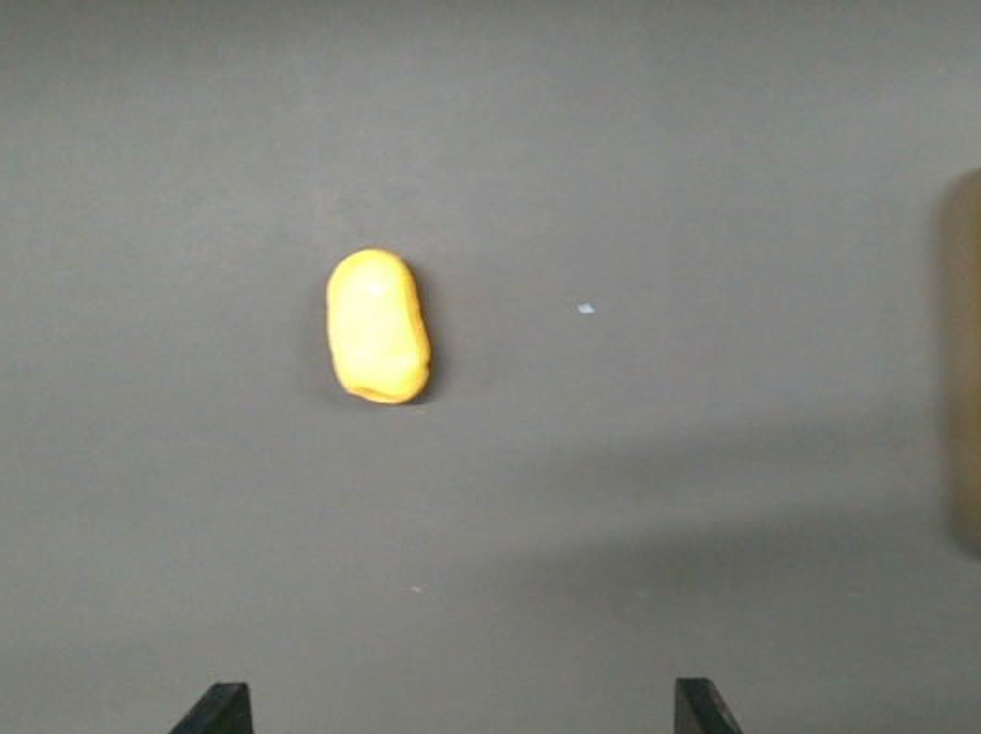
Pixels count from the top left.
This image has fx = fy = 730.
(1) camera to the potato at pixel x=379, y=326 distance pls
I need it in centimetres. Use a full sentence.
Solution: The potato at pixel x=379, y=326 lies at roughly 42.5 centimetres from the camera.
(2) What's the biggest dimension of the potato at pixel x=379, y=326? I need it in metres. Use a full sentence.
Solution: The span of the potato at pixel x=379, y=326 along its longest direction is 0.091 metres.
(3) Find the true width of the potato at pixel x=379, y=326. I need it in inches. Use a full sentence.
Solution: The span of the potato at pixel x=379, y=326 from edge to edge is 2.3 inches.
